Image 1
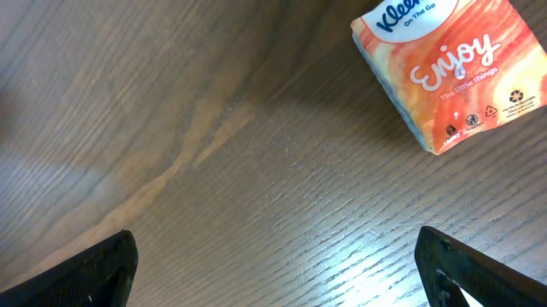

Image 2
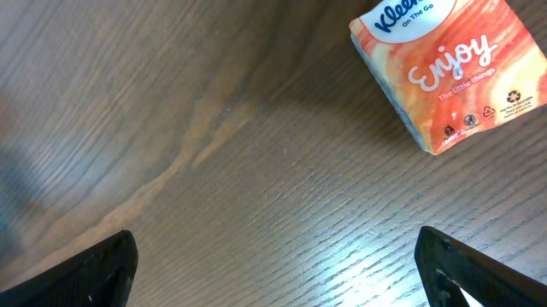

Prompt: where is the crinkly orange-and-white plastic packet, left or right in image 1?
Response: right

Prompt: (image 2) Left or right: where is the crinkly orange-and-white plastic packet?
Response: right

